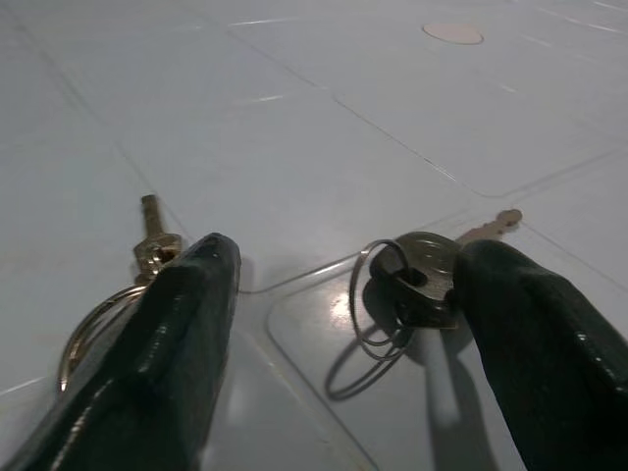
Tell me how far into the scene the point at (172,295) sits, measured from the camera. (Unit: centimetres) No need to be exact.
7 centimetres.

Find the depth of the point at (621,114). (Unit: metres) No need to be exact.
0.24 metres.

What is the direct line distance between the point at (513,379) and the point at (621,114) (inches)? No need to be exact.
10 inches.

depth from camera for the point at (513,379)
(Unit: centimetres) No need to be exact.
8 centimetres.

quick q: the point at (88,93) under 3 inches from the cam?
No.

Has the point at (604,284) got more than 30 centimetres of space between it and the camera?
No.

